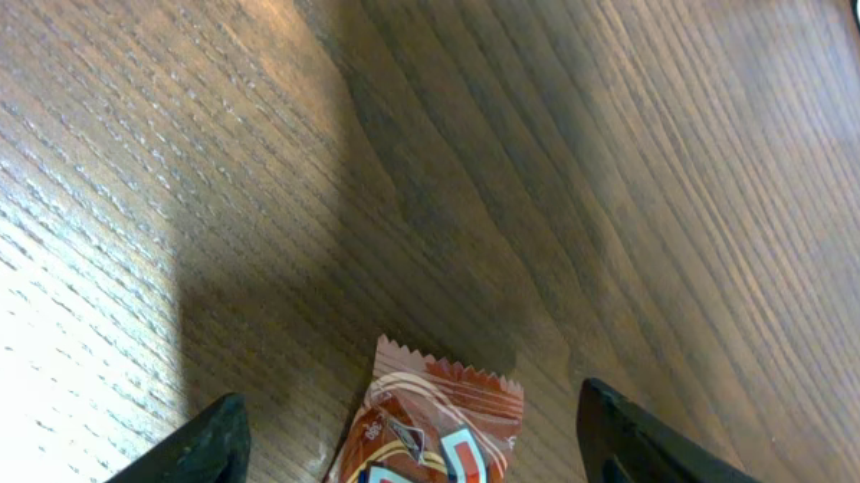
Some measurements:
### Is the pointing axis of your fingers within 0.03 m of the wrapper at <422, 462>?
yes

